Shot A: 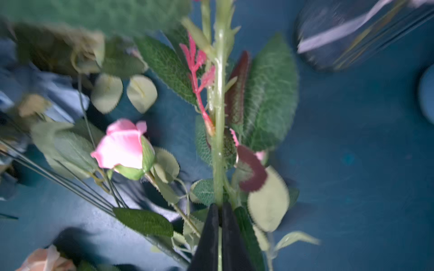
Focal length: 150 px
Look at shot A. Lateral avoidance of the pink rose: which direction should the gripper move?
Right.
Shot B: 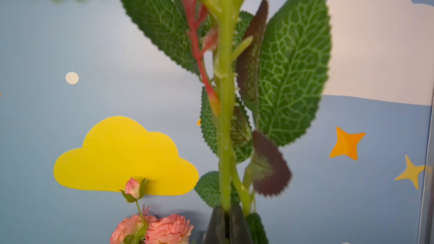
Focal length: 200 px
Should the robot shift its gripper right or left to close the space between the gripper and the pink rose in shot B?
Left.
